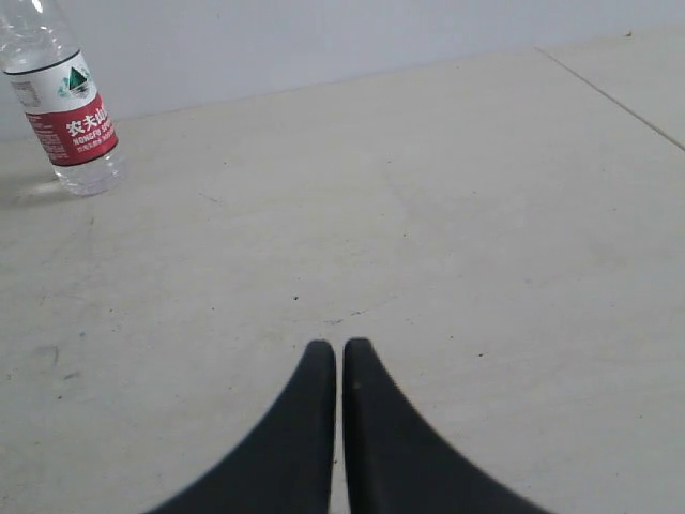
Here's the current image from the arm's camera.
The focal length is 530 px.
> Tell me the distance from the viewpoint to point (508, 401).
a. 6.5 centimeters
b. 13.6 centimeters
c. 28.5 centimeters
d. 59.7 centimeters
c
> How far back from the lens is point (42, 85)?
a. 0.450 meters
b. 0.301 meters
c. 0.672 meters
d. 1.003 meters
a
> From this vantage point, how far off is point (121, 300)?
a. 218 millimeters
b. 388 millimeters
b
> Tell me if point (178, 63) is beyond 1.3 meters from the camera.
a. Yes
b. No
b
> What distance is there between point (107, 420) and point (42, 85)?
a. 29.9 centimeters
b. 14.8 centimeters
a
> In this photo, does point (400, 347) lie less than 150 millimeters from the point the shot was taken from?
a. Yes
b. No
b
